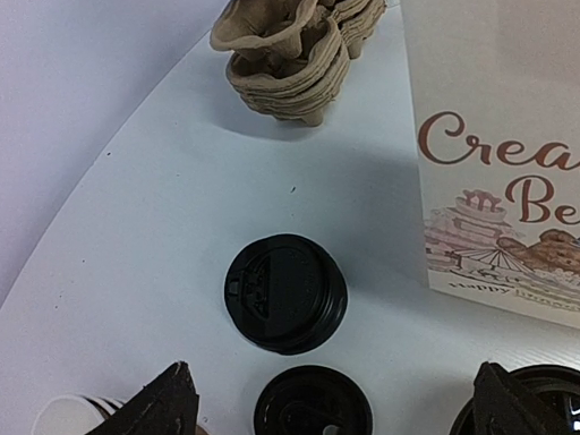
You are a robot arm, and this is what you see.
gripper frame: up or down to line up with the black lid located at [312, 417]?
down
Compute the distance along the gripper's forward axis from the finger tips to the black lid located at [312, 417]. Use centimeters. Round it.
approx. 9 centimeters
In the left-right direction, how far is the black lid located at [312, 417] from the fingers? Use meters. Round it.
0.02 meters to the left
